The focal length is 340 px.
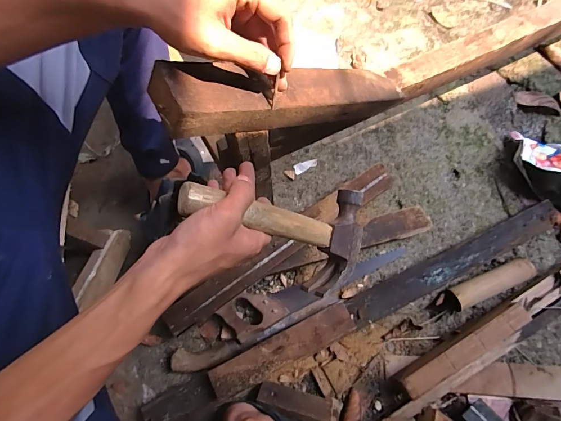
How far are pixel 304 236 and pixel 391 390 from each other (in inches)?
19.55

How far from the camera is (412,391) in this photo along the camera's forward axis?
2.024 feet

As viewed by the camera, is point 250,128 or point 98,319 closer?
point 98,319

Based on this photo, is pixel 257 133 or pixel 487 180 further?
pixel 487 180

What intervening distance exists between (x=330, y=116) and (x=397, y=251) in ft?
1.412

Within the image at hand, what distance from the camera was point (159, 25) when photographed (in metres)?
0.262

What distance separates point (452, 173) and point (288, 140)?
0.507 meters

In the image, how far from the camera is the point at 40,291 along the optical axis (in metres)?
0.370

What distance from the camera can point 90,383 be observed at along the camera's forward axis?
24.2cm

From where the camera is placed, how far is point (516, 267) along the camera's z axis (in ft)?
2.354

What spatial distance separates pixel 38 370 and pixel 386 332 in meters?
0.629

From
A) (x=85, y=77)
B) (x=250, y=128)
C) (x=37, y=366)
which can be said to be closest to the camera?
(x=37, y=366)

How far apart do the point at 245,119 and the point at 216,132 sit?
3.1 centimetres

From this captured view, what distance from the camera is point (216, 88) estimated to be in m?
0.313

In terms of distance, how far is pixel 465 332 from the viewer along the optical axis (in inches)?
26.69

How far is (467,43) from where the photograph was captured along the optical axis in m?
0.554

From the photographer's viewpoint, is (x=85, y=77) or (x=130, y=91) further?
(x=130, y=91)

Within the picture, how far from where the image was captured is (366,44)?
0.946m

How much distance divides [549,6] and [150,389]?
101.4cm

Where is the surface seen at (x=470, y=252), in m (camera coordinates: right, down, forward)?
(0.395, 0.088, 0.710)

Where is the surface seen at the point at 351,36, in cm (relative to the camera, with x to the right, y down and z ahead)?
(19.7, -48.4, 95.0)

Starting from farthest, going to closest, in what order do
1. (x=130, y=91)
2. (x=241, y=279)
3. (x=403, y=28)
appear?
1. (x=403, y=28)
2. (x=241, y=279)
3. (x=130, y=91)

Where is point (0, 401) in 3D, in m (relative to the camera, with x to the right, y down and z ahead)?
(-0.189, 0.128, 0.228)
